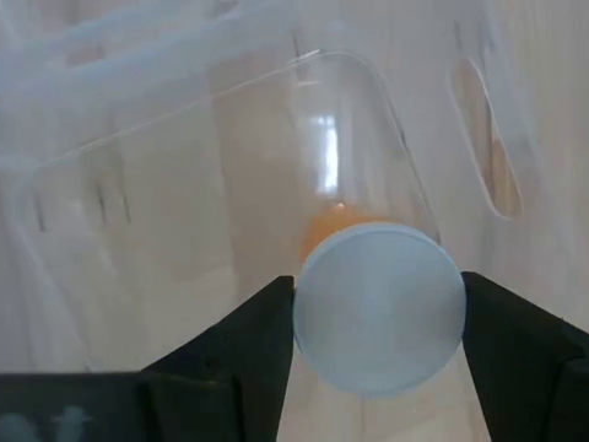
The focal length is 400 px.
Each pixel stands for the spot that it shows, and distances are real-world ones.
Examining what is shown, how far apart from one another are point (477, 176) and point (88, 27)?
0.191 m

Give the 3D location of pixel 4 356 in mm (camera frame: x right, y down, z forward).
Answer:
(-131, 61, 186)

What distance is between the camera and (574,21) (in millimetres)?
190

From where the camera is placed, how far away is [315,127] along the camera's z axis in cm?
18.6

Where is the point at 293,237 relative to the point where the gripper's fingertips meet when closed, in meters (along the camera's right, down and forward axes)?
(-0.017, -0.011, 0.082)

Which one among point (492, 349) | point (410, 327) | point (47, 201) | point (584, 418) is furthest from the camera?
point (47, 201)

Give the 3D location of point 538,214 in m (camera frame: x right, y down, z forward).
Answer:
(0.126, -0.004, 0.197)

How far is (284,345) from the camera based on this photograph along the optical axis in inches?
3.62

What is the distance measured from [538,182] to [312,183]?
117 mm

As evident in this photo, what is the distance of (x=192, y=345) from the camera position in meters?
0.071

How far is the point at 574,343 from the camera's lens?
0.203 feet

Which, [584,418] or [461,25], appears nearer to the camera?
[584,418]

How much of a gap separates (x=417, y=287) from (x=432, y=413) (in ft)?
0.463

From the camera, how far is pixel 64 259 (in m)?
0.184

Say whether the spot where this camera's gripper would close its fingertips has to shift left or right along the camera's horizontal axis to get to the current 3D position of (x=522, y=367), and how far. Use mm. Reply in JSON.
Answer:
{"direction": "right", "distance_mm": 18}

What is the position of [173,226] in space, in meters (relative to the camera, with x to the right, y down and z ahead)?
(-0.055, 0.003, 0.186)

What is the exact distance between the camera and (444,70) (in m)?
0.188

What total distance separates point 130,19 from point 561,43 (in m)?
0.206

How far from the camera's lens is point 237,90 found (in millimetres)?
183

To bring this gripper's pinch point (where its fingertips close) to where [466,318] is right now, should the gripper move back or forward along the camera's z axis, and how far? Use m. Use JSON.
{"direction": "back", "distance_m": 0.029}

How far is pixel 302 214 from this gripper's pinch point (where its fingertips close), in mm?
85

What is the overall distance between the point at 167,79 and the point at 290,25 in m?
0.060

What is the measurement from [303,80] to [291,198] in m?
0.055

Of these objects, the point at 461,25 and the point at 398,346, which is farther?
the point at 461,25

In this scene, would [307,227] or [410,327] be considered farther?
[307,227]

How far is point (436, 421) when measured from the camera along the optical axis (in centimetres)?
20.3

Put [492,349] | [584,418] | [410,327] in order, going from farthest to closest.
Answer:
[410,327] → [492,349] → [584,418]
